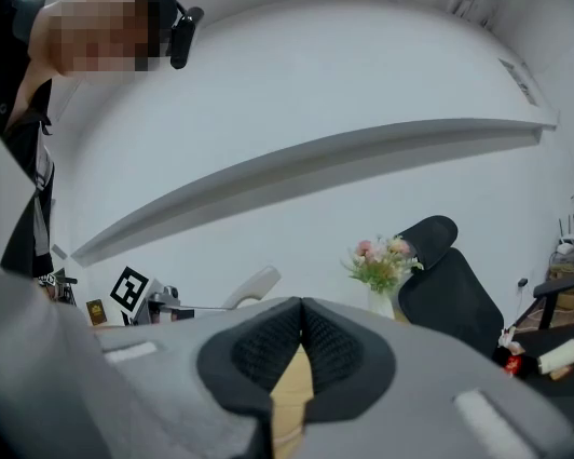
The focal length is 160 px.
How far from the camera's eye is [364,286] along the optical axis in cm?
68.1

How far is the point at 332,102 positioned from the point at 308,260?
0.724m

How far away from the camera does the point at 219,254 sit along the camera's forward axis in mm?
833

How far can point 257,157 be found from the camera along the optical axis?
2.044 feet

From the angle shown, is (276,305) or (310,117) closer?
(276,305)

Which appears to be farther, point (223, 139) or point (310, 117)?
point (223, 139)

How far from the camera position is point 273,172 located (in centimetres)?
78.6

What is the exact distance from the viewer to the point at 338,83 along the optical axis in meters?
0.573

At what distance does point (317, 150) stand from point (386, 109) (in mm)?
368

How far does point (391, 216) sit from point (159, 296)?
2.730 feet

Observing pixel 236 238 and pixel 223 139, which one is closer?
pixel 223 139

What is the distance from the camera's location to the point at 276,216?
30.48 inches

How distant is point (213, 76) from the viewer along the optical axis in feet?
2.370

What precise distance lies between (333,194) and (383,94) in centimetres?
54.5

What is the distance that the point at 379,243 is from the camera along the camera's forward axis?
43.9 cm

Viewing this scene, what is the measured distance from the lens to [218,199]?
0.848 metres

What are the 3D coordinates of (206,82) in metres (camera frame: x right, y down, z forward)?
(-0.513, -0.876, 0.726)

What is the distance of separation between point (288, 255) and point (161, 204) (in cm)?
78.7

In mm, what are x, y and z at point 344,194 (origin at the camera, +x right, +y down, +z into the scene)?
(268, -159, 715)

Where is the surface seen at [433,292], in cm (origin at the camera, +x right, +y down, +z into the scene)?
(52.4, 24.1, 44.6)

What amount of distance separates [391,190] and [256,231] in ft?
2.246
